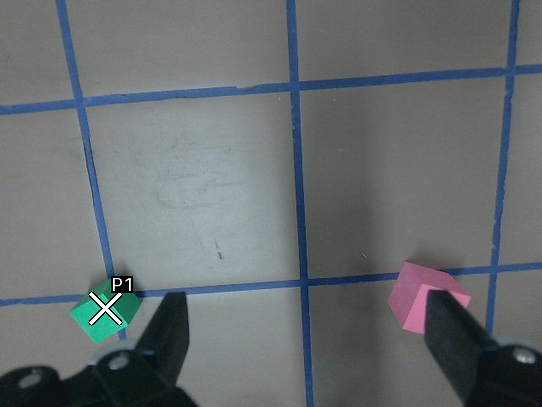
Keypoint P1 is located 36.0 centimetres from the end effector's fingertips.
